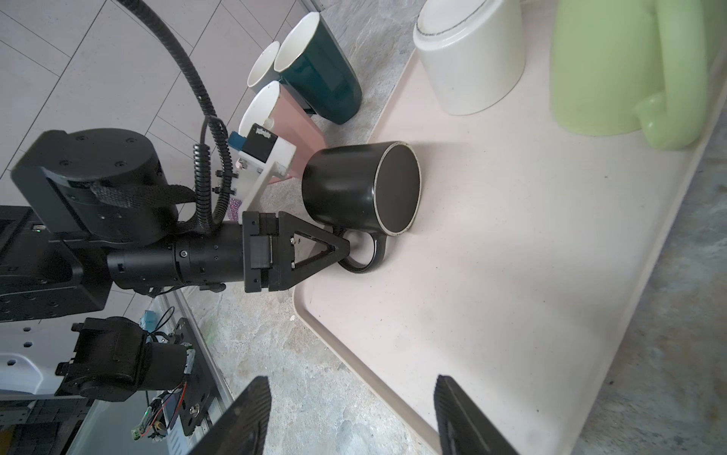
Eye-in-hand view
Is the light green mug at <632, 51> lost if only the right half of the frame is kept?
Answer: no
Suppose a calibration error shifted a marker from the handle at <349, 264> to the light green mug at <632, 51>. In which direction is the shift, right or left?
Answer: right
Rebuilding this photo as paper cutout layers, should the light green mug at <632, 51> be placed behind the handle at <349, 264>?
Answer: no
